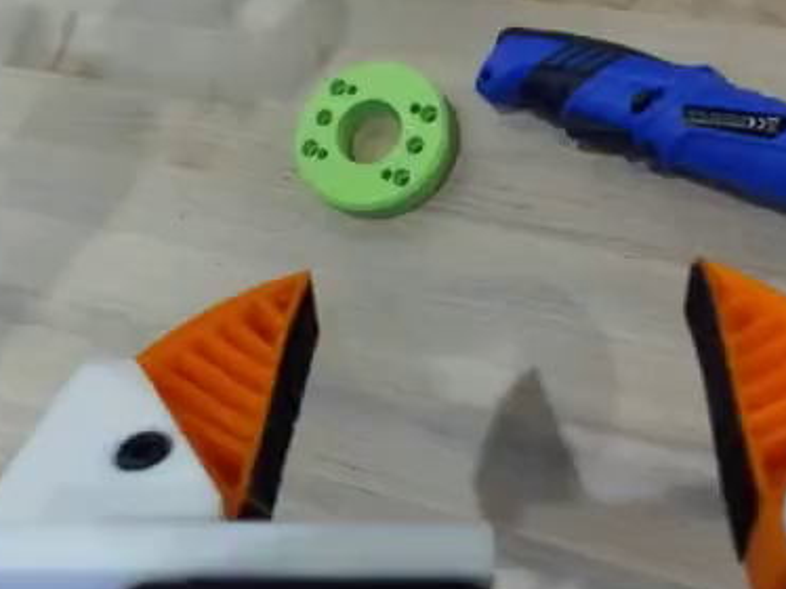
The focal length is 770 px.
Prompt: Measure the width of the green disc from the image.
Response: 8.4cm.

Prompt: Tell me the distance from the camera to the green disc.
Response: 40.8cm.

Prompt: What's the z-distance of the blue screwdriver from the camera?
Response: 37.1cm.

